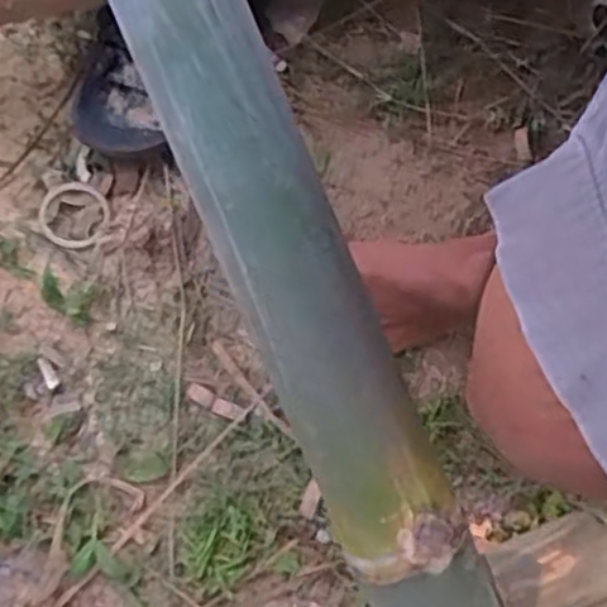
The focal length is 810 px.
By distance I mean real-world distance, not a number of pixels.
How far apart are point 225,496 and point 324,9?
0.44m

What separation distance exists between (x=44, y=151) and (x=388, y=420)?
1.579ft

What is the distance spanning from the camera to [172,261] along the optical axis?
729 mm

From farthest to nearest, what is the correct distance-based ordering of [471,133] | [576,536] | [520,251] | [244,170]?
[471,133] → [576,536] → [244,170] → [520,251]

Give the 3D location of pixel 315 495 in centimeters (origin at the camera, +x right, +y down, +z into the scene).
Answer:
(1.2, 16.3, 71.5)

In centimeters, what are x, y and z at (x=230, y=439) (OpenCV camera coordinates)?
(-6.1, 11.6, 72.0)

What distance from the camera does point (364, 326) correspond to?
1.212ft

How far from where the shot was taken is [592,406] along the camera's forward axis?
200 millimetres

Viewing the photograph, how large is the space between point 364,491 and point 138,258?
423 millimetres

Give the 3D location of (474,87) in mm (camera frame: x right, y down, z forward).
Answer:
(151, -190, 688)

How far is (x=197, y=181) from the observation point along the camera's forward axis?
14.04 inches

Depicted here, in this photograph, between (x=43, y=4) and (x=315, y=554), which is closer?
(x=43, y=4)

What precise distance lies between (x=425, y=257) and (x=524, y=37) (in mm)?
230

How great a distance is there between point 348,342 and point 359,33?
0.43 metres

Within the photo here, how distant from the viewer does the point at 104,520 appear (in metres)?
0.74

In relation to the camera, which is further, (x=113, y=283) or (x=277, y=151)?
(x=113, y=283)

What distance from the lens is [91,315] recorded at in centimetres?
73.4

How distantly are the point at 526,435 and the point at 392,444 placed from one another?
14.2cm

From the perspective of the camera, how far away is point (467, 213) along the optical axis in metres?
0.69

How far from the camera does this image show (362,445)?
14.41 inches

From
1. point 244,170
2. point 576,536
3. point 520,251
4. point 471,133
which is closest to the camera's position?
point 520,251

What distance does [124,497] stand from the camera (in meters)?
0.74

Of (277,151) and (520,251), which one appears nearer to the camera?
(520,251)
